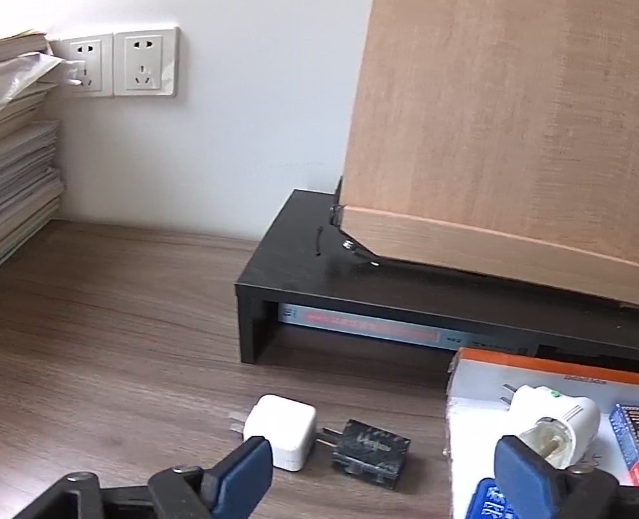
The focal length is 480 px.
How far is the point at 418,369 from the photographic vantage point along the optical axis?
0.39 metres

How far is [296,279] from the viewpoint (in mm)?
356

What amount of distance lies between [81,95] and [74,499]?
0.57m

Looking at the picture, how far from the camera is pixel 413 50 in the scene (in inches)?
13.76

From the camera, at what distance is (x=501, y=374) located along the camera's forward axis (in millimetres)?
338

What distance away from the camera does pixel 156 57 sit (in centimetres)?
49.0

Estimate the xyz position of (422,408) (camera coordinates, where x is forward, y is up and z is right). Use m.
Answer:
(0.348, -0.113, 0.077)

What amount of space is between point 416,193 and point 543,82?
139 mm

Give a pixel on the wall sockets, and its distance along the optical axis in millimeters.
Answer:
(119, 62), 497 millimeters

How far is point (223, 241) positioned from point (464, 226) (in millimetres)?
299

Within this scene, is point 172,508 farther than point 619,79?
No

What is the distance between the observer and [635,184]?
1.115ft

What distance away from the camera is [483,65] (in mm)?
343

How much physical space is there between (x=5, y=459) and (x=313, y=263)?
28.4 cm

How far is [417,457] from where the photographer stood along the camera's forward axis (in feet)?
1.01

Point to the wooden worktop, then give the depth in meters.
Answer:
[84, 346], 0.388 meters

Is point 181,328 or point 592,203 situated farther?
point 181,328

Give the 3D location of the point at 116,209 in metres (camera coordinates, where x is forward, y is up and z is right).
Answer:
(0.593, 0.072, -0.266)

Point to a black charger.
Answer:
(371, 452)

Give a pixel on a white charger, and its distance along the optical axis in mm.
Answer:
(284, 430), 290 mm

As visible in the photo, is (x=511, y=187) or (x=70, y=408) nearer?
(x=70, y=408)
